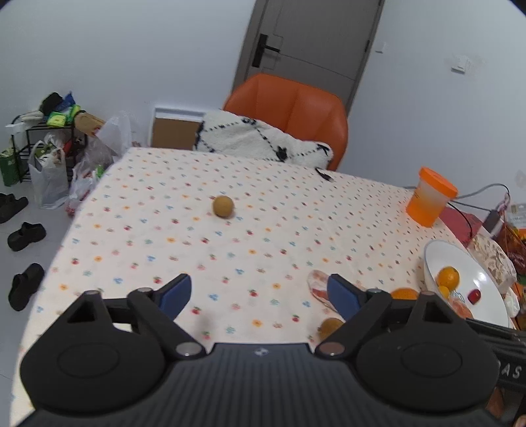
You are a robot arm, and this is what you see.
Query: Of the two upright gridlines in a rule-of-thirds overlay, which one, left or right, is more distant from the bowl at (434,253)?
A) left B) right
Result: A)
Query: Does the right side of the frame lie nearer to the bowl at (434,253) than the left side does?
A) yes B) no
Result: A)
